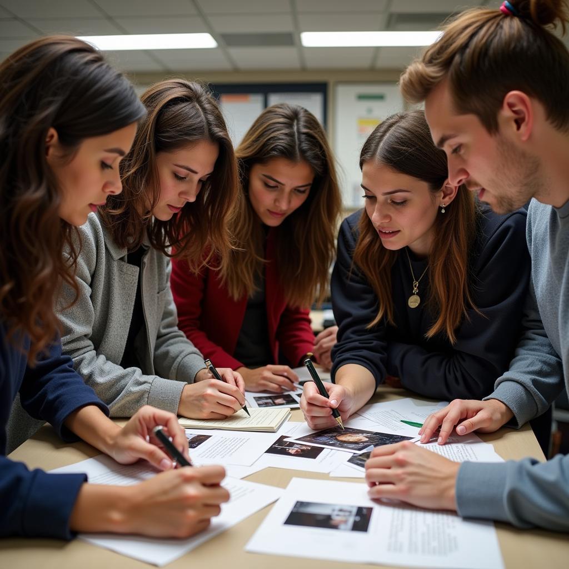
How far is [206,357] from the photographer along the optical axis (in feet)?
5.59

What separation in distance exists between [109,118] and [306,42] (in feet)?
13.2

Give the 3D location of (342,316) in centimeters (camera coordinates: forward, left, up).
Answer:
(160, -16, -9)

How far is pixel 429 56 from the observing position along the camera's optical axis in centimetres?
106

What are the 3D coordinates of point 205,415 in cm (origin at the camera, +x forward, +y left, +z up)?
(123, 17, -29)

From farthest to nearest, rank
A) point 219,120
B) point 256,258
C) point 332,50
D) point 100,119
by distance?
point 332,50
point 256,258
point 219,120
point 100,119

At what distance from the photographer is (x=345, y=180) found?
5.02 metres

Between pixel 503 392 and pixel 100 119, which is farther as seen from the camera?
pixel 503 392

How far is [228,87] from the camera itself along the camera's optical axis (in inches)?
211

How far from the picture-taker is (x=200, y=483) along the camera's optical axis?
0.80m

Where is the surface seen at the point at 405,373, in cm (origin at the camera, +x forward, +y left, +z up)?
(145, -31, -23)

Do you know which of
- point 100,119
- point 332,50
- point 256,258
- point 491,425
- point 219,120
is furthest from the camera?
point 332,50

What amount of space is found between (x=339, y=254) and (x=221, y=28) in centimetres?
331

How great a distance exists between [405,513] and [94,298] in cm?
84

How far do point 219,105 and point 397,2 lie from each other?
9.29ft

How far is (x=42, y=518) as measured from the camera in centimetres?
76

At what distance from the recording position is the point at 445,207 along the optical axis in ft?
4.75

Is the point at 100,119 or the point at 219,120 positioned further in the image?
the point at 219,120

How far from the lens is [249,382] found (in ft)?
5.02

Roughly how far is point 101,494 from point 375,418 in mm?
673

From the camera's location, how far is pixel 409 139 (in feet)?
4.58

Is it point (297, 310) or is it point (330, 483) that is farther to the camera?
point (297, 310)

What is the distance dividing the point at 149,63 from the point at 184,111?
4147mm
